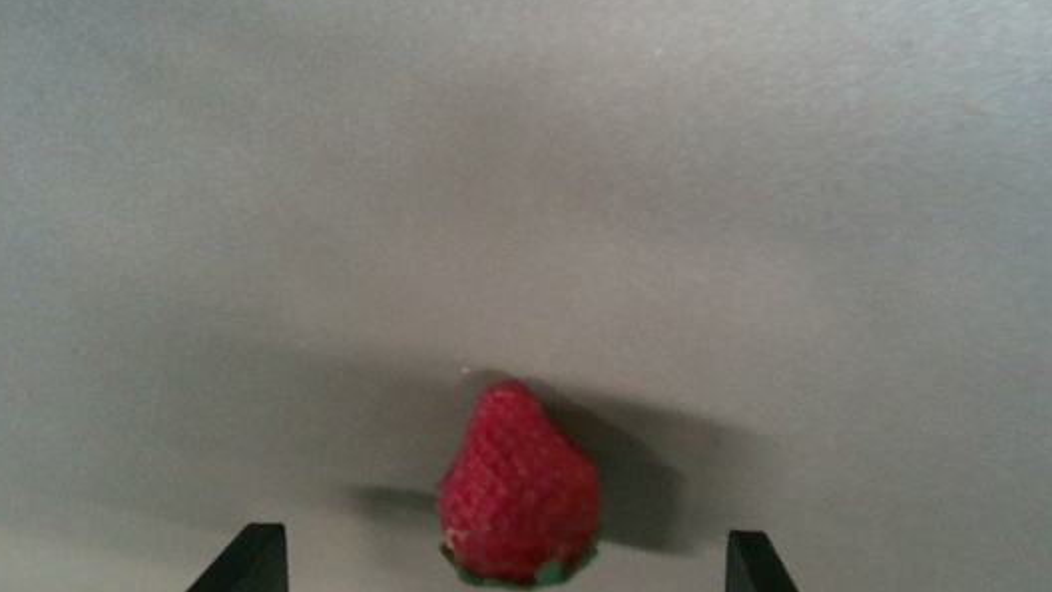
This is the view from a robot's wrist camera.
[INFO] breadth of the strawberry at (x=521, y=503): 29 millimetres
